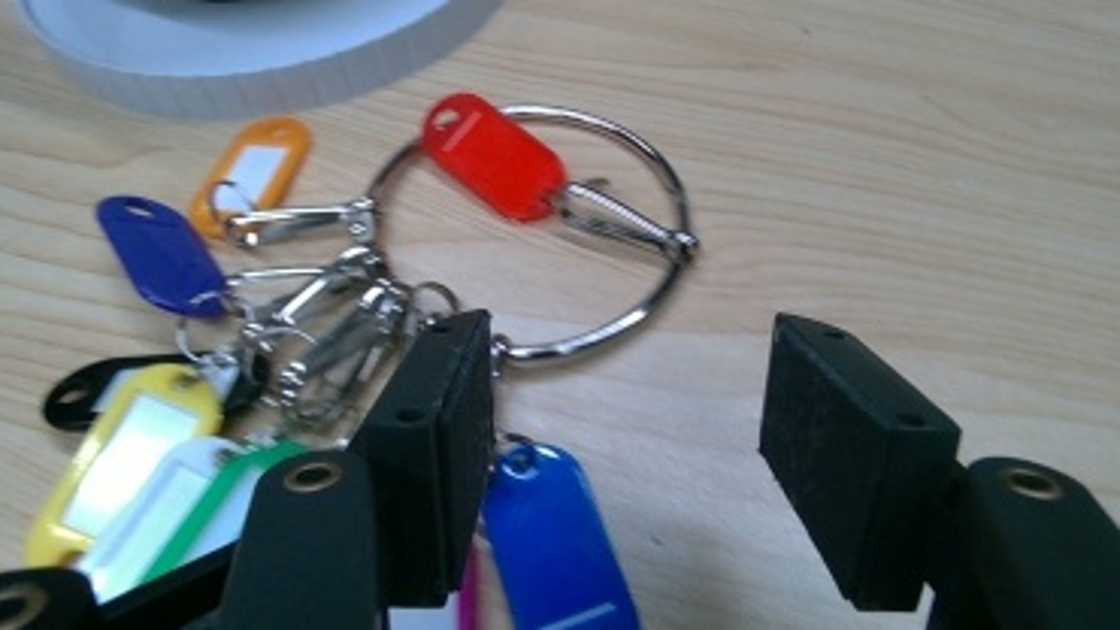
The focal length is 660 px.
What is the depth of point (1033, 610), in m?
0.05
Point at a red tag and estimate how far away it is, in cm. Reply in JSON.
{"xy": [488, 159], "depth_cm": 17.7}
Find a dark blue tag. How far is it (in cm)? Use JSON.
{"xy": [164, 252], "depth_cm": 15.7}
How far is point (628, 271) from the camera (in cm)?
16.5
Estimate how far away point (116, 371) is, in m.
0.15
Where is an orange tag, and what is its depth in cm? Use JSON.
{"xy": [252, 177], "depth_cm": 18.1}
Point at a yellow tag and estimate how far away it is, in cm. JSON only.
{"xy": [125, 452], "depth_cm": 13.0}
